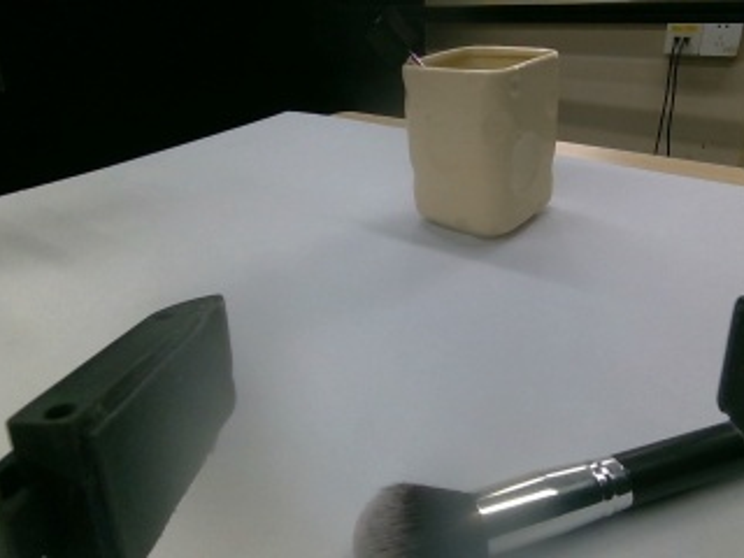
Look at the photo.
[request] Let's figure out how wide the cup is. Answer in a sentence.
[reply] For the cup, the width is 9.5 cm.
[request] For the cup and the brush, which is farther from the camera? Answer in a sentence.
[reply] Between the cup and the brush, the one lying at greater depth is the cup.
